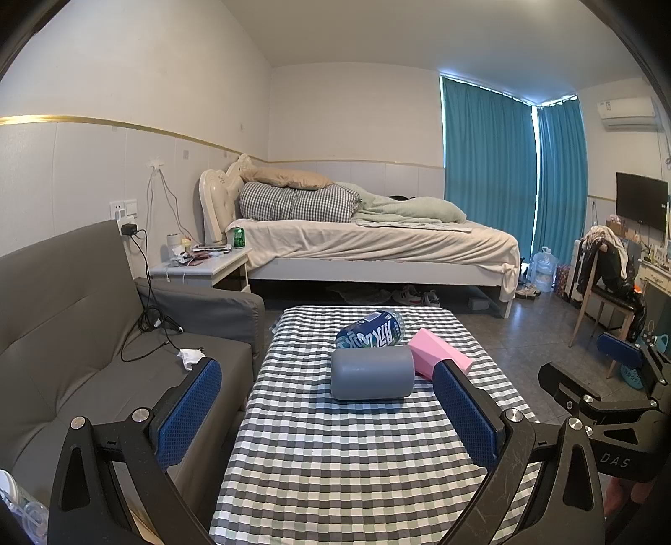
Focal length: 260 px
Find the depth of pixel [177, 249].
109.7 cm
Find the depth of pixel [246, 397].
76.2 cm
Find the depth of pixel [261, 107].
230.9 cm
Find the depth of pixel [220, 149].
165.2 cm
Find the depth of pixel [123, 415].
43.5 cm
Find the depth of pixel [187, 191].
131.8 cm
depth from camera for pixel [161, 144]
100.0 cm
